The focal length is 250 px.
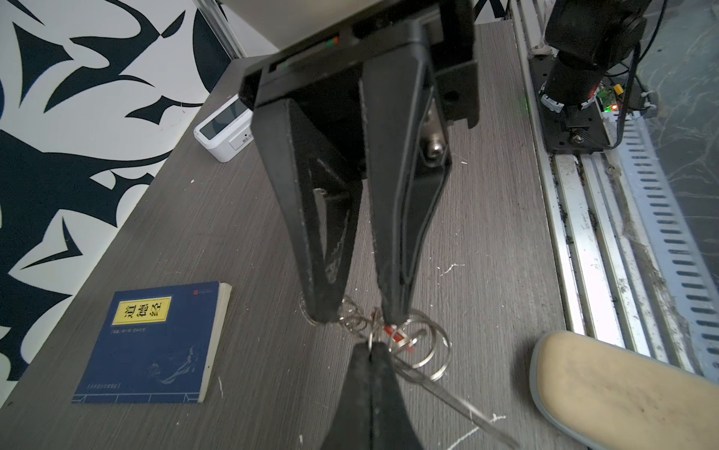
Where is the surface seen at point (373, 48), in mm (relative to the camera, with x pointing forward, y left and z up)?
(84, -1, 52)

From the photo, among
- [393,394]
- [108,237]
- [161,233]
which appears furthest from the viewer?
[108,237]

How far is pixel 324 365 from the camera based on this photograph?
0.938 feet

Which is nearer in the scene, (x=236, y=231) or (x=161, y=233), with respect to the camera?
(x=236, y=231)

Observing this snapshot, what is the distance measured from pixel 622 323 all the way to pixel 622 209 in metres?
0.12

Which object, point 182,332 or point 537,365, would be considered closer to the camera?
point 537,365

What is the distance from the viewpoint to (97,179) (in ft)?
1.53

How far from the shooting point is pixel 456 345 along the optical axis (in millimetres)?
268

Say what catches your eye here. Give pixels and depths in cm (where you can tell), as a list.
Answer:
- book (155, 351): 32.4 cm
- keys (405, 338)

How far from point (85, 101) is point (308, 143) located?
0.62m

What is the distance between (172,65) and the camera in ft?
1.91

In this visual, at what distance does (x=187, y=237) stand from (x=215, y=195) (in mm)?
81

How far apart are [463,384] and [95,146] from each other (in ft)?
2.27

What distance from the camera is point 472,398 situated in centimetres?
24.5

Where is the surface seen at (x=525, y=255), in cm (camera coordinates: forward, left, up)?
(29.7, -18.5, -4.5)

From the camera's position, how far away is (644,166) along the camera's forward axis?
0.32 meters

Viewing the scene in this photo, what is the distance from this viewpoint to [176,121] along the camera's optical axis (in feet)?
1.96

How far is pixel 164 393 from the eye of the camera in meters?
0.30
